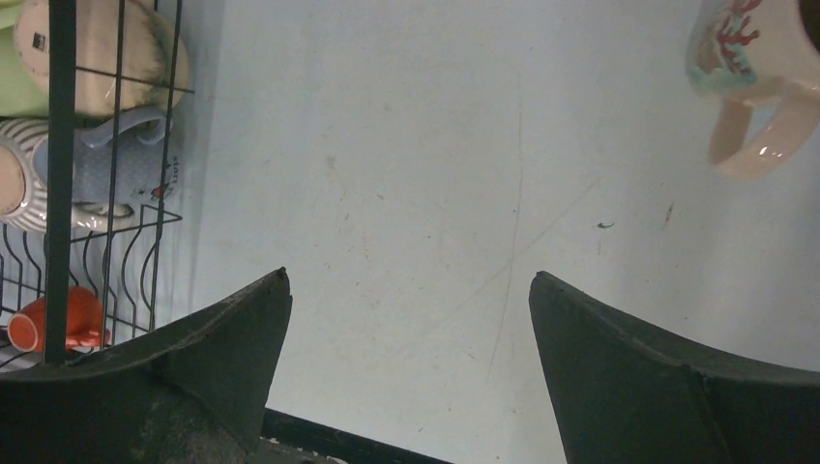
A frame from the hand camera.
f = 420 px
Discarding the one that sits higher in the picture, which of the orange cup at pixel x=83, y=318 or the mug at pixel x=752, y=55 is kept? the orange cup
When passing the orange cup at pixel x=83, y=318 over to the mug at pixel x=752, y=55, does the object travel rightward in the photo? yes
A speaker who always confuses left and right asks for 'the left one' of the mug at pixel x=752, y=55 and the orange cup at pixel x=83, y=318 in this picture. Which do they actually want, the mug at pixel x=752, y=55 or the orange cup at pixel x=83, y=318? the mug
